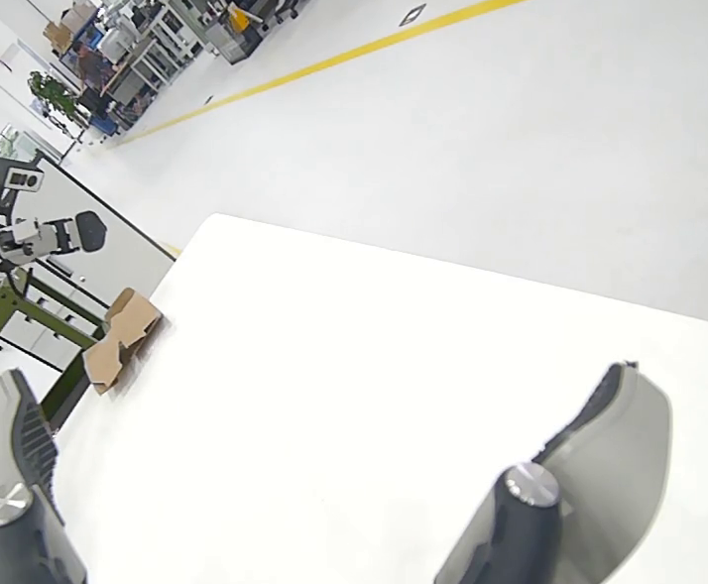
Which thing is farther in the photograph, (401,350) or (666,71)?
(666,71)

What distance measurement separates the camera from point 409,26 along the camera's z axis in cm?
231.5

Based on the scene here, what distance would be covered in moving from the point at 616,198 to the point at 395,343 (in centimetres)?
95.1

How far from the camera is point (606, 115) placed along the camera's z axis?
1293mm

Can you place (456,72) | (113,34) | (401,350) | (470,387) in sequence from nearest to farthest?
1. (470,387)
2. (401,350)
3. (456,72)
4. (113,34)

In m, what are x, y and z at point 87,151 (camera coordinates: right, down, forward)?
(-2.785, -1.525, 4.826)

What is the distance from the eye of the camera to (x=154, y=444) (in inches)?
21.15

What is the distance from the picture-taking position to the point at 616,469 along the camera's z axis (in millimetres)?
80

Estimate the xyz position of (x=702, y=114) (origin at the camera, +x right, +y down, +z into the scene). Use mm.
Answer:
(767, -392, 1121)

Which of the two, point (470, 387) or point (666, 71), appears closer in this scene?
point (470, 387)

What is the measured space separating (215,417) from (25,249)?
35.5 centimetres

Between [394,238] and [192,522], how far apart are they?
1.20 metres

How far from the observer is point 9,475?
75 millimetres

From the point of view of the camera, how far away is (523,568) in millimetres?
67

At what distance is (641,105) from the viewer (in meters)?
1.24

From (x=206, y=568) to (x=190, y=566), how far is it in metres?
0.02

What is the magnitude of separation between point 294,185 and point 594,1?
122.2 cm

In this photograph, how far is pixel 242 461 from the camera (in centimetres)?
42.9

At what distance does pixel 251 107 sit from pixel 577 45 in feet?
6.72

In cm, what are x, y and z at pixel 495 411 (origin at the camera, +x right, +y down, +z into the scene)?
(9.1, 7.5, 30.8)

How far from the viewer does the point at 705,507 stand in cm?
21.6

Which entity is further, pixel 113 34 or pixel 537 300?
pixel 113 34

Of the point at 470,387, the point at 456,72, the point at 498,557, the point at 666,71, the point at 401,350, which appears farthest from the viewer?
the point at 456,72
